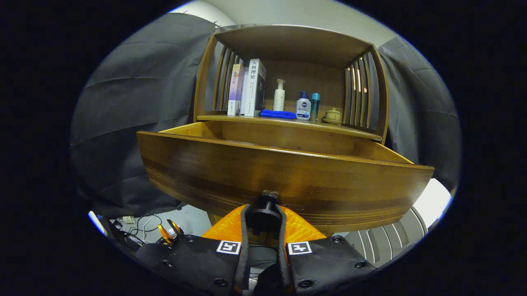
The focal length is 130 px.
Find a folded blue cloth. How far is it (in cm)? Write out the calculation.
Location: (278, 114)
Edges: (260, 112), (296, 116)
Size in the image = √((296 − 260)² + (116 − 112)²) = 36 px
True size ≈ 13.8 cm
Depth = focal length × true size ÷ size in the image = 130 × 13.8 ÷ 36 = 49.8 cm
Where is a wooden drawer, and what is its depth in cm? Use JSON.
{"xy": [284, 172], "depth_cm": 14.1}
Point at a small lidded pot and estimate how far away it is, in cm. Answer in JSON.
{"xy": [333, 115], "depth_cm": 50.7}
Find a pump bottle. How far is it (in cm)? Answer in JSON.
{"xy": [279, 95], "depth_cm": 51.8}
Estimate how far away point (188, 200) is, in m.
0.19
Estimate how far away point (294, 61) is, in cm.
53.3
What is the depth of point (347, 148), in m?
0.39
